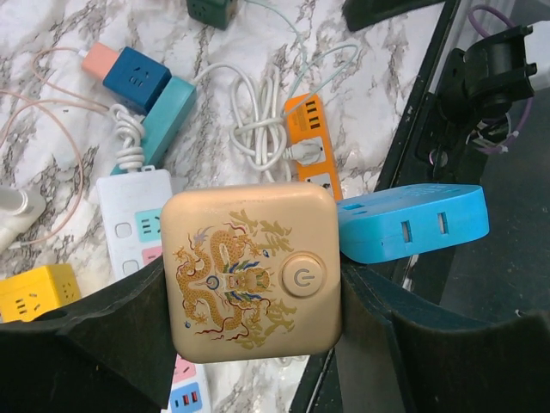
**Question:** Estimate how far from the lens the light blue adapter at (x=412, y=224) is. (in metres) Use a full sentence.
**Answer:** Relative to the camera, the light blue adapter at (x=412, y=224) sits at a depth of 0.110 m.

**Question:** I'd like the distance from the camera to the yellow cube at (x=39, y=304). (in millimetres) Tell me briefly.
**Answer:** The yellow cube at (x=39, y=304) sits 364 mm from the camera.

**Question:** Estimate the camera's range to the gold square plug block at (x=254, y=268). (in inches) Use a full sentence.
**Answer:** The distance between the lens and the gold square plug block at (x=254, y=268) is 4.1 in.

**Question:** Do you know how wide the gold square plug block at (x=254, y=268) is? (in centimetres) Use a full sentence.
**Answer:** The width of the gold square plug block at (x=254, y=268) is 5.5 cm.

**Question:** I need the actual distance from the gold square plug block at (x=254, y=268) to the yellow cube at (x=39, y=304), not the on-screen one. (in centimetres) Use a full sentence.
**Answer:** The yellow cube at (x=39, y=304) lies at a distance from the gold square plug block at (x=254, y=268) of about 37.3 cm.

